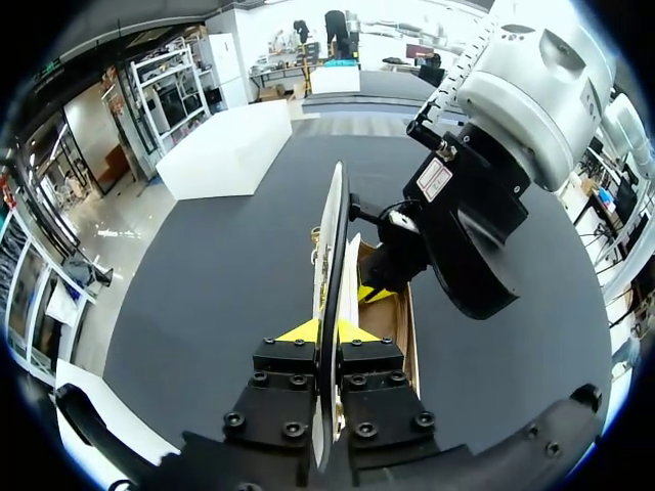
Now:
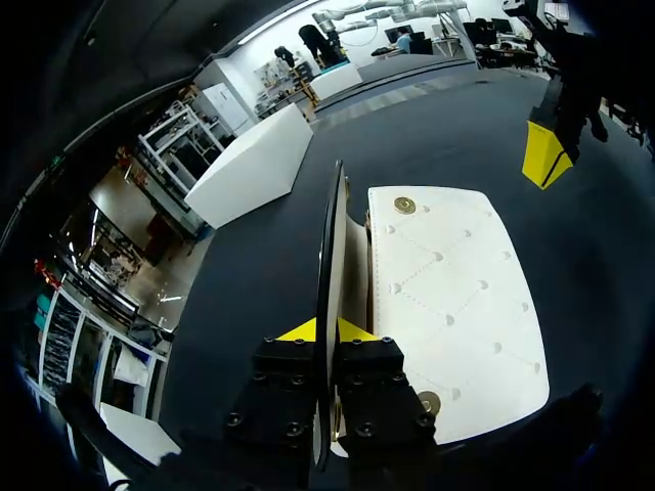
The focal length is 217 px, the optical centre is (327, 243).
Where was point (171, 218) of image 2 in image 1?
[131, 153]
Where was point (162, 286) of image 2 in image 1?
[103, 219]
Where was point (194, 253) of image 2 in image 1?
[145, 198]
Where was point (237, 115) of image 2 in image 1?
[231, 70]
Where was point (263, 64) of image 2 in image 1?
[277, 30]
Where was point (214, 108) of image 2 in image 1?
[212, 56]
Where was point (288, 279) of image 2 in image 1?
[235, 280]
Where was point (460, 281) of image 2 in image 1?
hidden
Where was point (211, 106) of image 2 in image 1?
[210, 54]
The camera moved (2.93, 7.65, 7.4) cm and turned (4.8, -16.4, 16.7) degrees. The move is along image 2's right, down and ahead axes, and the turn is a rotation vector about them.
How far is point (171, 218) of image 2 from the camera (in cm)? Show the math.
In image 1: (131, 153)
Lens distortion: too large to triangulate
Depth ≈ 265.8 cm
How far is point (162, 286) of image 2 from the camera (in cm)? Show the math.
In image 1: (103, 219)
Lens distortion: too large to triangulate
Depth ≈ 303.0 cm
